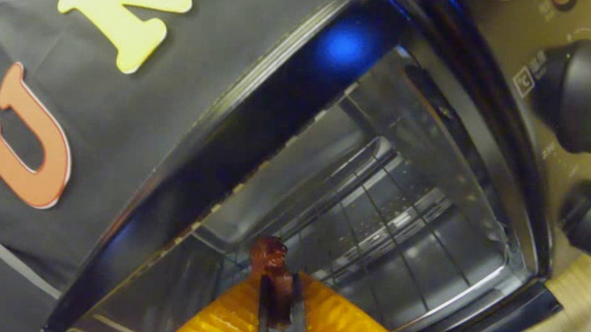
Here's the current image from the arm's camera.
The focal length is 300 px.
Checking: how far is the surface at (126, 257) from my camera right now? about 8.9 centimeters
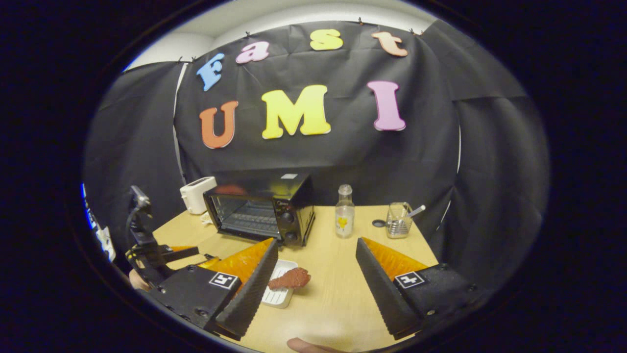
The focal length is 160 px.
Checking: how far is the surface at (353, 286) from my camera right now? about 29.0 centimeters
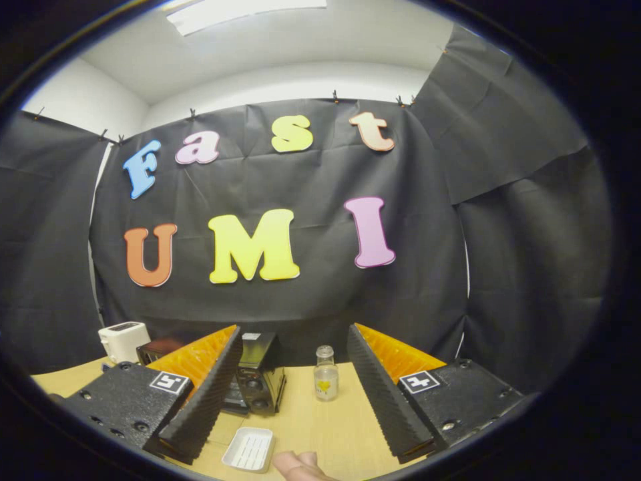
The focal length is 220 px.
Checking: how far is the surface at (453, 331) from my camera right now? about 73.3 centimeters
